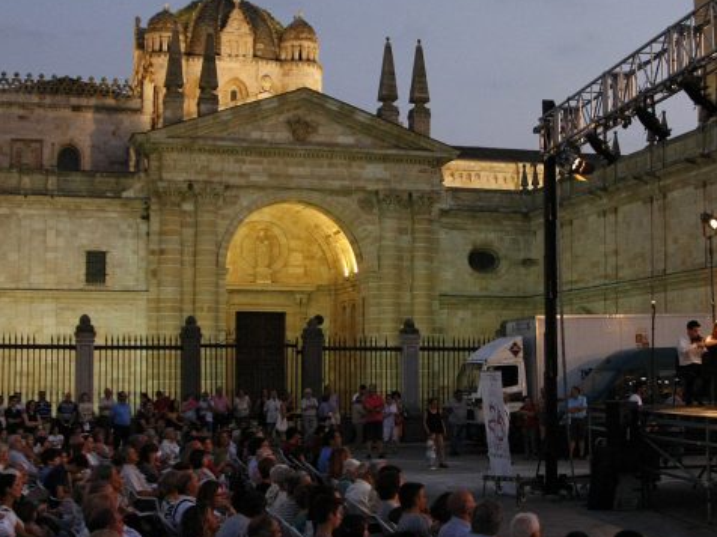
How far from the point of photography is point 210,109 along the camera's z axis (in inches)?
1580

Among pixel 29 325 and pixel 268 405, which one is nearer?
pixel 268 405

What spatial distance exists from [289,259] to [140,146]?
822 centimetres

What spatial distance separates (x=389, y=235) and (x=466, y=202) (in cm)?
527

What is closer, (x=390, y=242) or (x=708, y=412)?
(x=708, y=412)

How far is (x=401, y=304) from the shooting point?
4025 centimetres

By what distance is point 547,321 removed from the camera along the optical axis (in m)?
16.9

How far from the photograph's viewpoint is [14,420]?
21.5 m

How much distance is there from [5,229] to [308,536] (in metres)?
32.0

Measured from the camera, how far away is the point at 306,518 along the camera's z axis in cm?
1009

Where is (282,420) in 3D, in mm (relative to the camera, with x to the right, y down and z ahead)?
(-1892, 3795, 29297)

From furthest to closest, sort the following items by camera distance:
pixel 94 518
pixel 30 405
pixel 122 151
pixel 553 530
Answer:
pixel 122 151 > pixel 30 405 > pixel 553 530 > pixel 94 518

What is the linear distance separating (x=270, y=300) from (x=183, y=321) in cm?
640

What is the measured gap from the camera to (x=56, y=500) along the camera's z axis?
12315 millimetres

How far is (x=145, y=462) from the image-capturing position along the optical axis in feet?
46.2

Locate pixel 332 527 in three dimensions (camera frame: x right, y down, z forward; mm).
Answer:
(-192, 1902, 8610)

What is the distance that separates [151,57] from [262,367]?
2154cm

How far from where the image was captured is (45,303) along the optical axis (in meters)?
39.3

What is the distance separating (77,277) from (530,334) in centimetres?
1855

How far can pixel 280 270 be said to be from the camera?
44.3 m

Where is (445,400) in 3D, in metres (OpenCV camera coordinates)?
(2.48, 3.79, 33.43)

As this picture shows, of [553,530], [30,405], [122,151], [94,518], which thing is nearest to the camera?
[94,518]
